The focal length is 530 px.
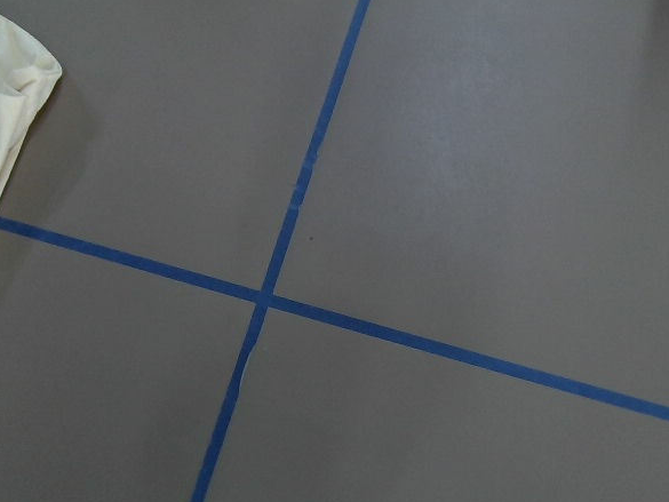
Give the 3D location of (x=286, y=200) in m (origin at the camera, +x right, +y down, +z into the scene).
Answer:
(-0.039, -0.041, 0.431)

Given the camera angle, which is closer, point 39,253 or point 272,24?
point 39,253

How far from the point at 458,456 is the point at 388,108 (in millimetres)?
283

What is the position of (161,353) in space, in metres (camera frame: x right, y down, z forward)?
(-0.132, 0.079, 0.404)

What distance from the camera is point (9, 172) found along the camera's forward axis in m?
0.434

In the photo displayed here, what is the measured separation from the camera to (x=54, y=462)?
15.26 inches

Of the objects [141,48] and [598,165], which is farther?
[141,48]

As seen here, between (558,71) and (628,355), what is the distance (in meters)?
0.243

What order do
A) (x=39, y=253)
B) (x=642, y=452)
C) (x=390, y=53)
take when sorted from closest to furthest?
(x=642, y=452) → (x=39, y=253) → (x=390, y=53)

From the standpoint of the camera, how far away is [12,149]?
43.0 centimetres

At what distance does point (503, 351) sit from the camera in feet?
1.318

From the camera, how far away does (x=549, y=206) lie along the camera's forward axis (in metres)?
0.427

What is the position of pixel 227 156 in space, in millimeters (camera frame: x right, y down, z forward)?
(-89, -79, 441)

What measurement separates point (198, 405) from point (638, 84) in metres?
0.449

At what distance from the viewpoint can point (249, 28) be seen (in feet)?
1.533

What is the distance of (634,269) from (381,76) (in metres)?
0.260

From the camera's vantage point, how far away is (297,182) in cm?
43.5

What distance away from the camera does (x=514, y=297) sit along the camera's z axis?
0.411 m

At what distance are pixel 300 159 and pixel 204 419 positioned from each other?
217 millimetres

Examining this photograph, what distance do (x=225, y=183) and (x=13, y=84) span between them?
0.596 feet

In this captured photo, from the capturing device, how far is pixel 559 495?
1.242 ft

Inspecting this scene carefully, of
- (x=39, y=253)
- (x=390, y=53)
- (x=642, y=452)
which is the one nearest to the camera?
(x=642, y=452)

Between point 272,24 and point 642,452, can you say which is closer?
point 642,452
